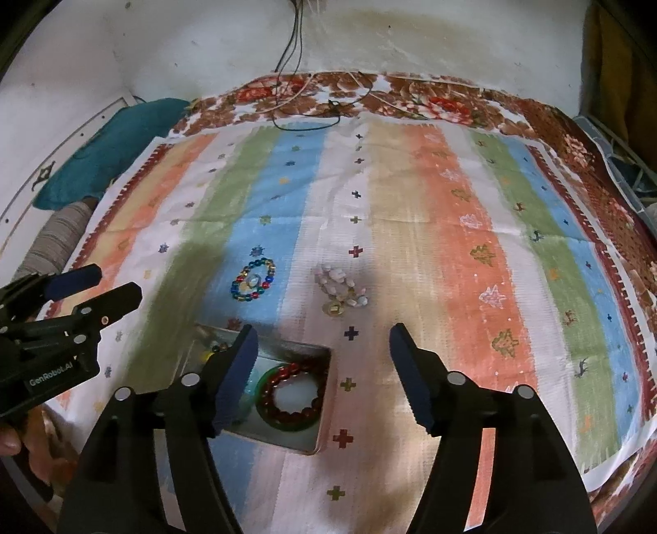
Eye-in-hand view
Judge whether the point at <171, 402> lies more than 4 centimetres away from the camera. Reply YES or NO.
YES
